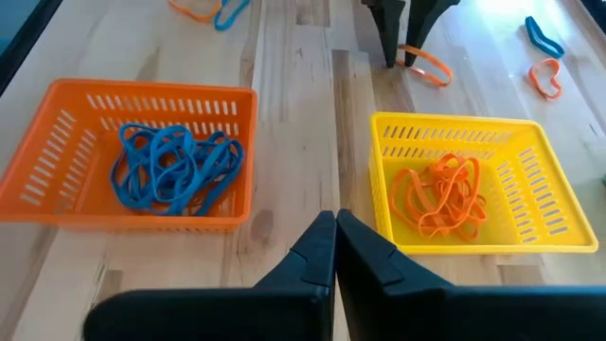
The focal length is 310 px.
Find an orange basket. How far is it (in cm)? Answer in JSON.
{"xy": [58, 193], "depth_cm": 22.1}
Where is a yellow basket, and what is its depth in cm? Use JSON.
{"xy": [537, 223], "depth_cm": 25.1}
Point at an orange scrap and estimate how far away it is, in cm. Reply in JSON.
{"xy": [440, 217], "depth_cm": 25.7}
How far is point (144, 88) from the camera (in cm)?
23.6
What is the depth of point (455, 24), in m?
0.42
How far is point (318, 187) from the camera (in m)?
0.27
